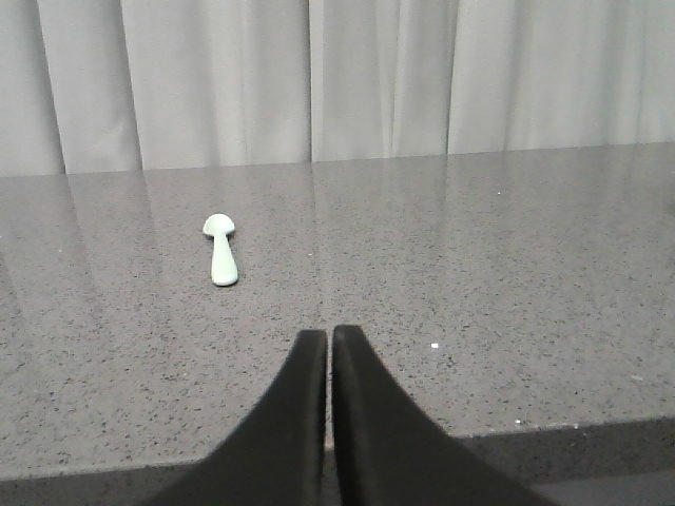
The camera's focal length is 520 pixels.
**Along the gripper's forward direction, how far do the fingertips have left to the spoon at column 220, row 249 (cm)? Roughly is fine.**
35 centimeters along the approach axis.

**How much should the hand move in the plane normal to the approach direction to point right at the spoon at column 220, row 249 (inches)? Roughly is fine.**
Aligning the claw with the spoon at column 220, row 249 in the gripper's own frame takes 4 inches to the left and 5 inches down.

